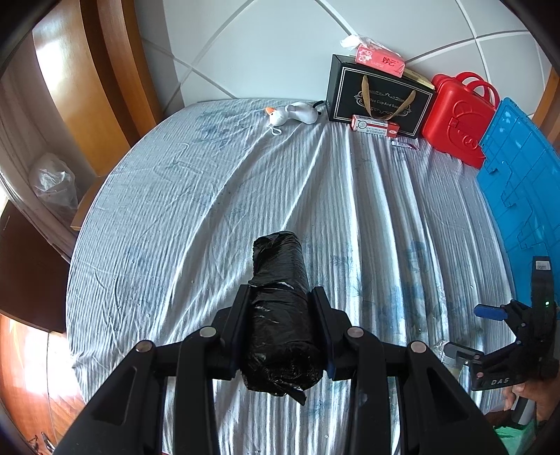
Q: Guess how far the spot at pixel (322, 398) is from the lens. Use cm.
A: 22.7
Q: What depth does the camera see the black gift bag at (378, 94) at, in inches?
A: 16.6
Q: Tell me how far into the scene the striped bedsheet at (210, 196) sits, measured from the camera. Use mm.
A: 389
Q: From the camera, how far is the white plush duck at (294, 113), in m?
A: 0.475
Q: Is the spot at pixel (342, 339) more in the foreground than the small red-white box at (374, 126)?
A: yes
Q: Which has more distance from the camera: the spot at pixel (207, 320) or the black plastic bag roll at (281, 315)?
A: spot at pixel (207, 320)
